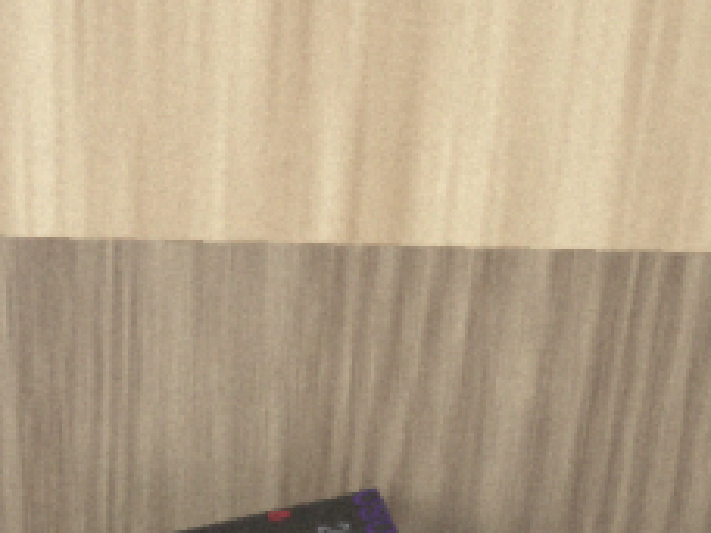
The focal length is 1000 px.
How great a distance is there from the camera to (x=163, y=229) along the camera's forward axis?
19.5cm

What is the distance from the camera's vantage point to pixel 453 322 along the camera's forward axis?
0.208 meters

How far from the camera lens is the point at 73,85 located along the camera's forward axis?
18.7cm

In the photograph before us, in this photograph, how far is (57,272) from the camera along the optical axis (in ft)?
0.629

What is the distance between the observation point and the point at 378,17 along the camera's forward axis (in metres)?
0.195

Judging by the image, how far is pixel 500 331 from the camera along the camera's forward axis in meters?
0.210

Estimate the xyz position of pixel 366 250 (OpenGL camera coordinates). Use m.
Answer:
(0.002, 0.003, -0.202)

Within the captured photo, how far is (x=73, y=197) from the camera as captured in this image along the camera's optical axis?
0.191 metres

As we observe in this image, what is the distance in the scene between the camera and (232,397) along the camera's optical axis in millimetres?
203

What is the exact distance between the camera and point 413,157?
0.201 metres
